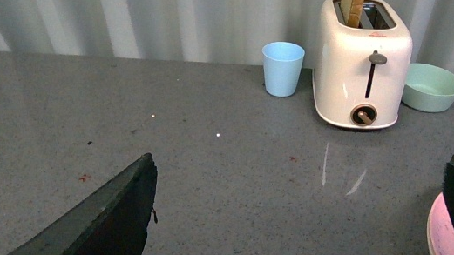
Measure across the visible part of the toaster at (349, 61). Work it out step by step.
True size: about 14.5 cm
Edge pixels: (317, 57), (408, 69)
Apparent size = sqrt((408 - 317)^2 + (69 - 57)^2) = 92 px
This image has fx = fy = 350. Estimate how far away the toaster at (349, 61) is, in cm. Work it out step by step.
Depth = focal length * true size / apparent size = 350 * 14.5 / 92 = 55.2 cm
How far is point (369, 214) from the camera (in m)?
0.435
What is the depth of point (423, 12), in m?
0.696
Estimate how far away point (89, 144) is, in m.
0.533
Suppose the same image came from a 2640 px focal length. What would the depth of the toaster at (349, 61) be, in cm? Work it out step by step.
Depth = focal length * true size / apparent size = 2640 * 14.5 / 92 = 416.1 cm
